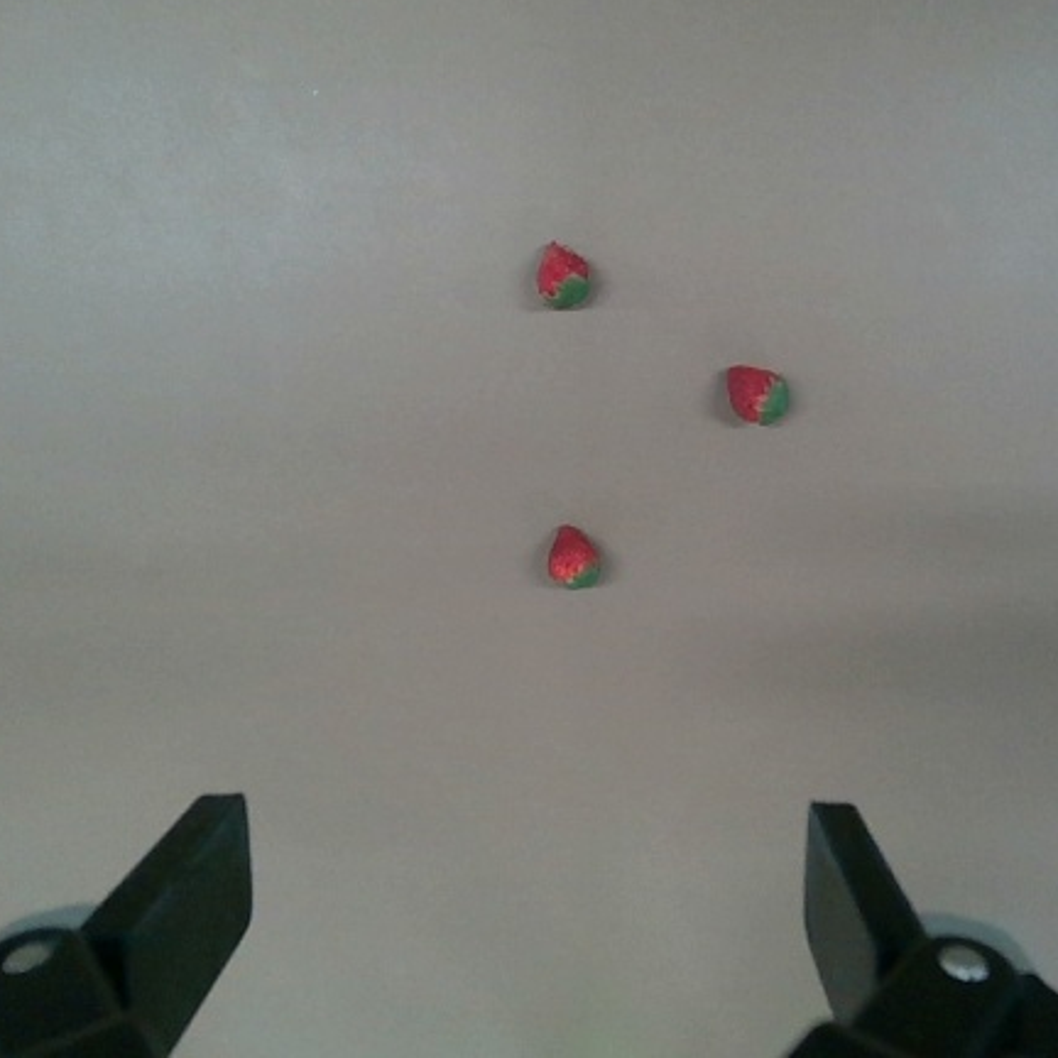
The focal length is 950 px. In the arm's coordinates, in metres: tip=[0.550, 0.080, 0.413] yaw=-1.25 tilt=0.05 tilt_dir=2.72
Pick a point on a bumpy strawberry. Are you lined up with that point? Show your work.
Bumpy strawberry: pixel (757, 395)
Going straight down, the gripper lands at: (599, 465)
Offset right in the picture ≈ 0.090 m
Offset up in the picture ≈ 0.044 m
Picture right, in the arm's axes = (cos(yaw), sin(yaw)) = (cos(-1.25), sin(-1.25)) = (0.315, -0.949)
Picture up, in the arm's axes = (-sin(yaw), cos(yaw)) = (0.949, 0.315)
Move = offset right × picture right + offset up × picture up = 0.090 × (0.315, -0.949) + 0.044 × (0.949, 0.315) = (0.070, -0.072) m
Target = tip + move = (0.550, 0.080) + (0.070, -0.072) = (0.620, 0.008) m
Distance to move = √(0.070² + (-0.072)²) = 0.100 m
Lined up (within 0.02 m)? 0.100 ≥ 0.02, so no
